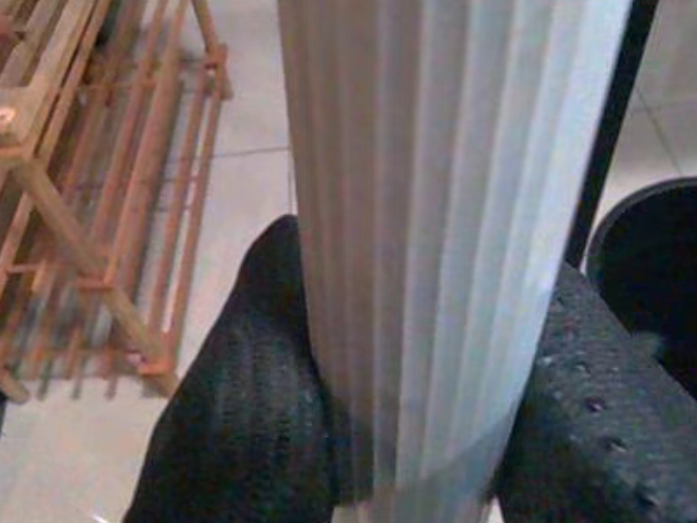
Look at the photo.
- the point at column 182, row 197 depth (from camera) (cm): 100
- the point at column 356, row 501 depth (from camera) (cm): 8
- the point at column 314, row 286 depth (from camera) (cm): 6
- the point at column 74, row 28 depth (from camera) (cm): 57
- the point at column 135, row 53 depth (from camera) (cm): 107
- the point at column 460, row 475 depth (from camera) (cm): 7
